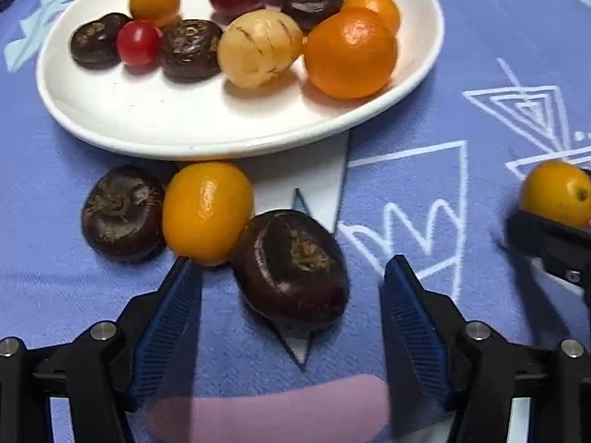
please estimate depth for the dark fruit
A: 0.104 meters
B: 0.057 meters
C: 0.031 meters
A
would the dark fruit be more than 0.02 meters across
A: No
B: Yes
B
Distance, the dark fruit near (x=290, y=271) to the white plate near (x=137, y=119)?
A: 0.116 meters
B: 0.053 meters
A
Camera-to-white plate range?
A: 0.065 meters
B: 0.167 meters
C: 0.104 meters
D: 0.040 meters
B
